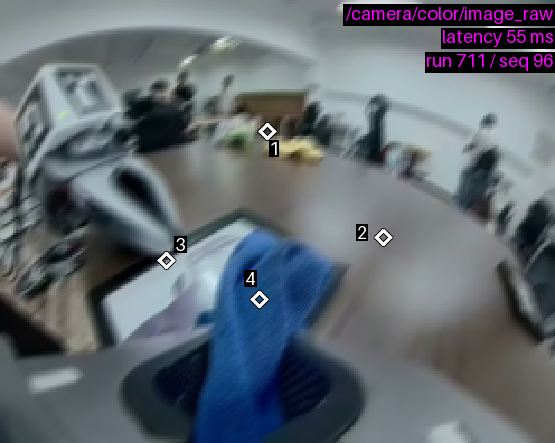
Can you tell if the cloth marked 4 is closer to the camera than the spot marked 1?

Yes.

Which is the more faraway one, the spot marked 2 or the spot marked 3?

The spot marked 2.

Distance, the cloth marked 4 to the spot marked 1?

Approx. 568.5 centimetres.

